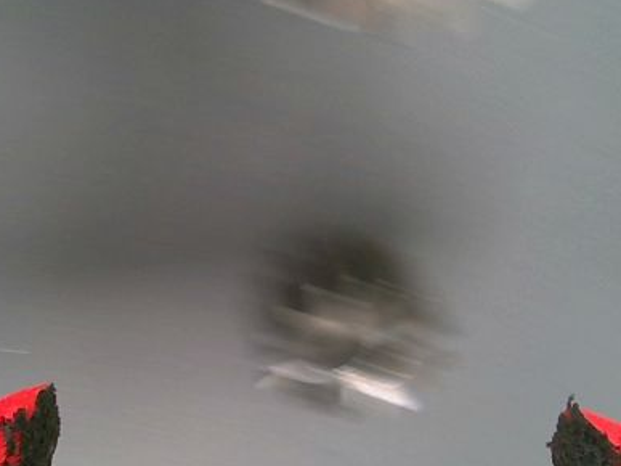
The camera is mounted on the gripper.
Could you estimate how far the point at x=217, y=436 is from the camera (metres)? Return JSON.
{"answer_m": 0.191}

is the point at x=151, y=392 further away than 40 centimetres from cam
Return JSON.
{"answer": false}

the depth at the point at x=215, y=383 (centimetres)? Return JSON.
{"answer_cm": 17.9}

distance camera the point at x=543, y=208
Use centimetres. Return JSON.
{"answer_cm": 17.4}

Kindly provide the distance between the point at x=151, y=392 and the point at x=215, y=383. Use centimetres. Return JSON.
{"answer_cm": 1.9}

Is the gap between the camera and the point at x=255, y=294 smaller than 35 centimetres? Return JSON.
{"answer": true}

